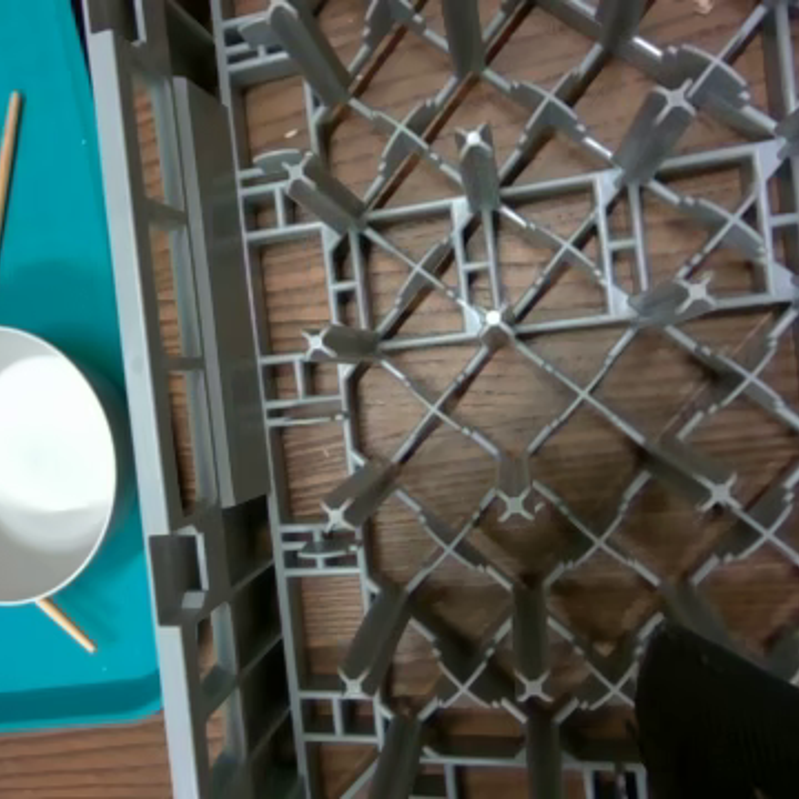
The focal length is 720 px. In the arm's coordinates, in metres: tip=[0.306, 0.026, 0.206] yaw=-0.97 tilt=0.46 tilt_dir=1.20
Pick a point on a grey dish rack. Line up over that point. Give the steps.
Grey dish rack: pixel (209, 200)
Going straight down, the gripper lands at: (437, 455)
Gap right in the picture ≈ -0.083 m
Gap up in the picture ≈ 0.099 m
Picture right, in the arm's axes = (cos(yaw), sin(yaw)) = (cos(-0.97), sin(-0.97)) = (0.565, -0.825)
Picture up, in the arm's axes = (-sin(yaw), cos(yaw)) = (0.825, 0.565)
Move = gap right × picture right + gap up × picture up = -0.083 × (0.565, -0.825) + 0.099 × (0.825, 0.565) = (0.035, 0.124) m
Goal = tip + move = (0.306, 0.026) + (0.035, 0.124) = (0.341, 0.150) m
Distance to move = √(0.035² + 0.124²) = 0.129 m
Lined up before moving (within 0.02 m)? 0.129 ≥ 0.02, so no
